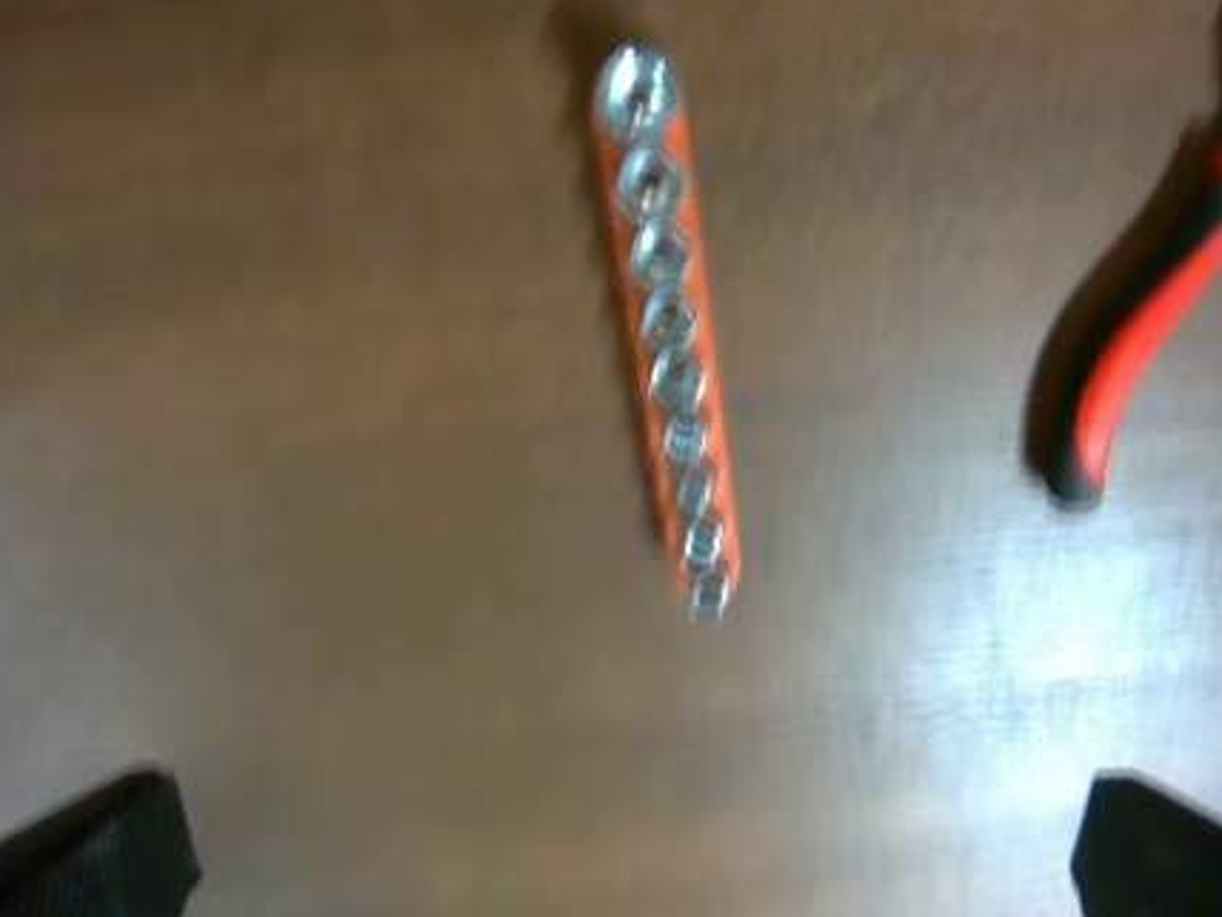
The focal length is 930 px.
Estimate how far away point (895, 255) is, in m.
0.204
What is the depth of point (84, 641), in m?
0.244
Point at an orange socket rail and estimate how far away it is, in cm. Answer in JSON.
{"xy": [640, 118], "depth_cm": 17.5}
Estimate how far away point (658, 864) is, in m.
0.268
